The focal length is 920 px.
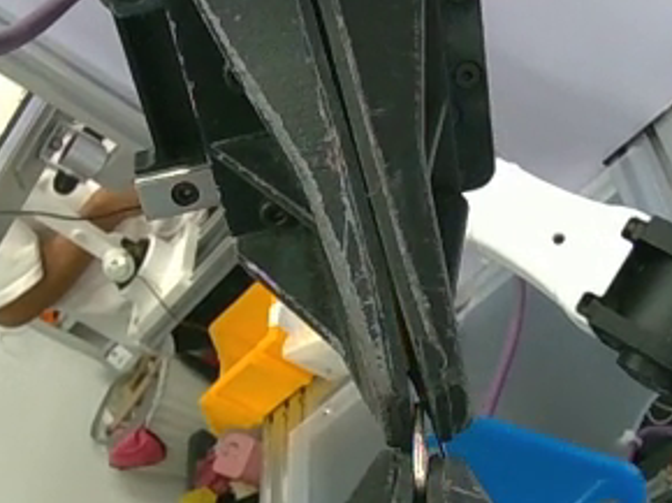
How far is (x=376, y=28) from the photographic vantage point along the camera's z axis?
15.1 cm

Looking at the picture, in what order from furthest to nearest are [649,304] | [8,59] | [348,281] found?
[8,59] > [649,304] > [348,281]

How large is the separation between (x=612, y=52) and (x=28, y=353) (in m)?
2.385

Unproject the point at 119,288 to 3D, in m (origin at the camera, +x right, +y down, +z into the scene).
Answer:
(-0.330, 0.060, 1.449)

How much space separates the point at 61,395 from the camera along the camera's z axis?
8.986ft

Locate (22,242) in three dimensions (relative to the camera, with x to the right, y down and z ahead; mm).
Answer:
(-451, -9, 1385)

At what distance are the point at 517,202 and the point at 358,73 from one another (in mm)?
361

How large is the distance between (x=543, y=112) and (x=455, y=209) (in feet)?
1.918

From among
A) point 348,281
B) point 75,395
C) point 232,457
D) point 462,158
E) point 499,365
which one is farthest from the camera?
point 75,395

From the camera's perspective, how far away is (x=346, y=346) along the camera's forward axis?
0.161 metres

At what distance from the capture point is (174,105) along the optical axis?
0.206 meters

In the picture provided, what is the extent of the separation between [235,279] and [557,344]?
2.598 feet

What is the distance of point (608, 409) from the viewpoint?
24.75 inches

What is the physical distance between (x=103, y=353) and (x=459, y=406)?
285.3 cm

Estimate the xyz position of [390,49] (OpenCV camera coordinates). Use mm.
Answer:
(9, -32, 151)

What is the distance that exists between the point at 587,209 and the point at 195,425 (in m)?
2.344

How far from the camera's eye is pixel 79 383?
2.809m

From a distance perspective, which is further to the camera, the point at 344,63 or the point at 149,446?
the point at 149,446

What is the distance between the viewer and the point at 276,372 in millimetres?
976

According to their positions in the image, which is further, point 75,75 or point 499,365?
point 499,365

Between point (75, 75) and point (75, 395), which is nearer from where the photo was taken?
point (75, 75)

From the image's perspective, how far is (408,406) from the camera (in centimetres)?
13.7

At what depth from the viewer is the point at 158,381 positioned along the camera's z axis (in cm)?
264.0
